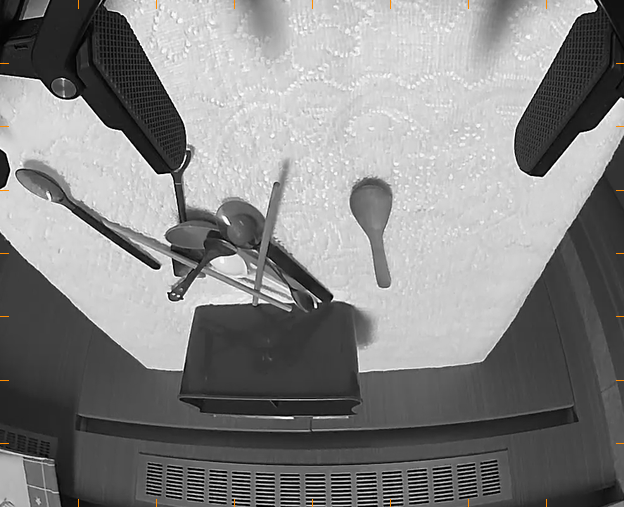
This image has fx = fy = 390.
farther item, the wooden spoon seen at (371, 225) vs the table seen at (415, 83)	wooden spoon
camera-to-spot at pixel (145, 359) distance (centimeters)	57
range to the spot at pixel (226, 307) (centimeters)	42
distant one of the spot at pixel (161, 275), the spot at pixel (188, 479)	spot at pixel (188, 479)
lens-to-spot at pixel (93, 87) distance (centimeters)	7
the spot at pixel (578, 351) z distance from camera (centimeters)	56
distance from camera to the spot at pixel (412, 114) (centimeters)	22
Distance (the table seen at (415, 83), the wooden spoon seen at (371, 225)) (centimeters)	12
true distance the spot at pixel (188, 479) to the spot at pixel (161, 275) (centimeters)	35
